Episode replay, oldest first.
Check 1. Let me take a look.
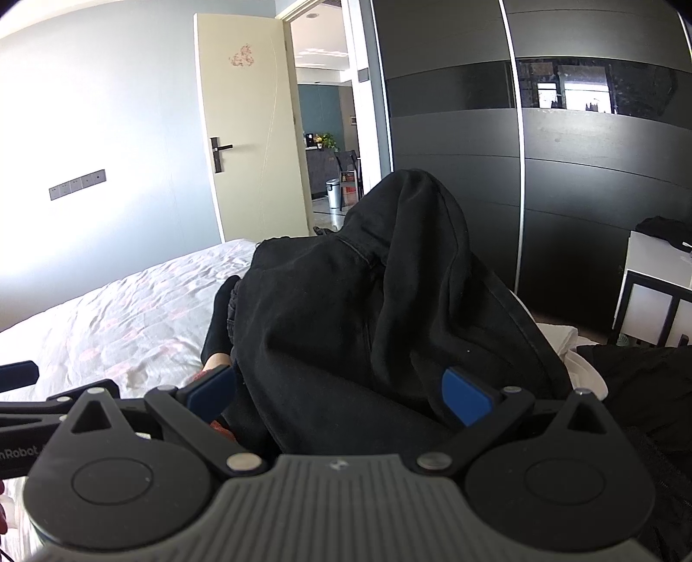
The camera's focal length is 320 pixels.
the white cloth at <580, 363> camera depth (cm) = 37
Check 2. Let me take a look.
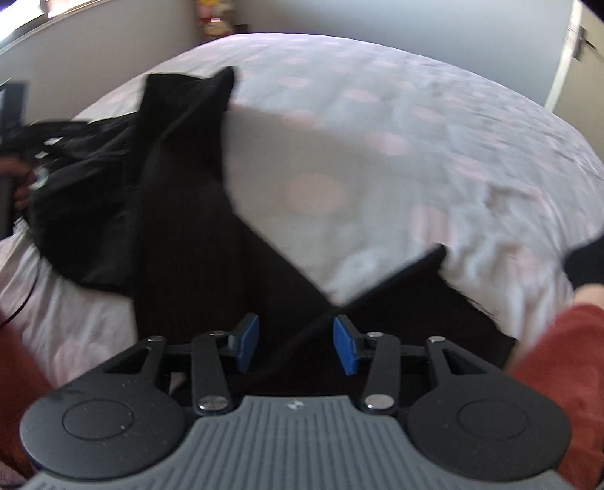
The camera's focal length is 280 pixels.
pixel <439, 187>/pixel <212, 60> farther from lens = pixel <212, 60>
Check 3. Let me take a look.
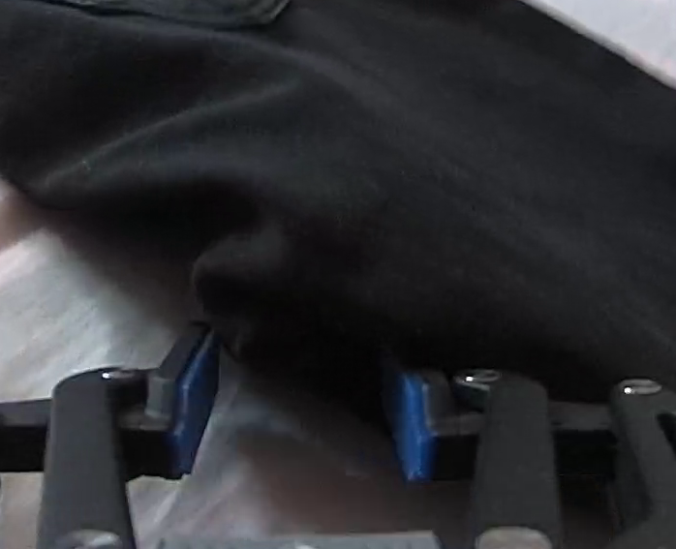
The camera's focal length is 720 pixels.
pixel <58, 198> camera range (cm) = 18
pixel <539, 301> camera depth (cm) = 13
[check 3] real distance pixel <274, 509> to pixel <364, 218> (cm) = 6
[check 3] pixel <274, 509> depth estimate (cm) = 15
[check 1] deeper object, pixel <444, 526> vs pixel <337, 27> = pixel <337, 27>
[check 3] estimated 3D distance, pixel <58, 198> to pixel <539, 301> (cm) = 12
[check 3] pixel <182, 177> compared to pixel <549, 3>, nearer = pixel <182, 177>
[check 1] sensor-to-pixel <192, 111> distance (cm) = 187
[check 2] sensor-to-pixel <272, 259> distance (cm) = 27
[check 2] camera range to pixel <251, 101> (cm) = 53
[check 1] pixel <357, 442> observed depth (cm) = 30
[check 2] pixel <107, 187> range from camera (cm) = 33
